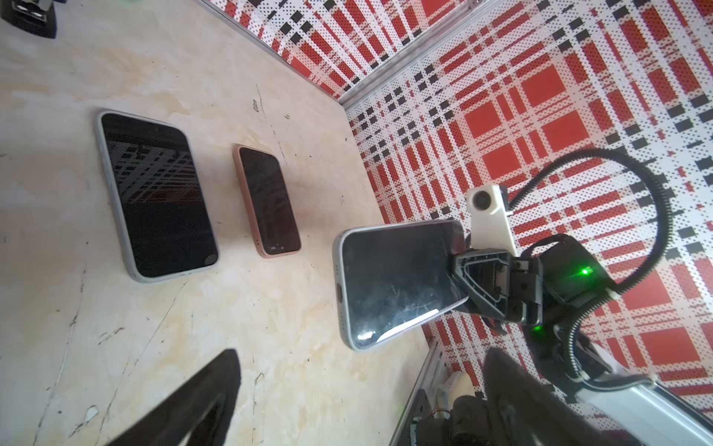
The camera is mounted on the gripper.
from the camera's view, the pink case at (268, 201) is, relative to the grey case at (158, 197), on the right.
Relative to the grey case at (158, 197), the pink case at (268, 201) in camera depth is farther.
